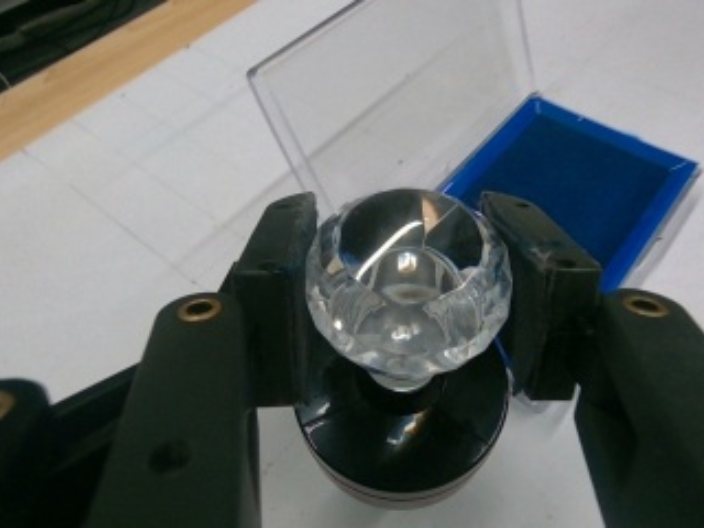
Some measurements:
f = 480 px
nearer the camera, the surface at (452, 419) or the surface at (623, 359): The surface at (623, 359)
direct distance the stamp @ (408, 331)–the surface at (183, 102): 256 mm
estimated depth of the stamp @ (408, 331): 85 mm
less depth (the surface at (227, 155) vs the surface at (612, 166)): The surface at (612, 166)
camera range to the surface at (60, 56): 1582 mm
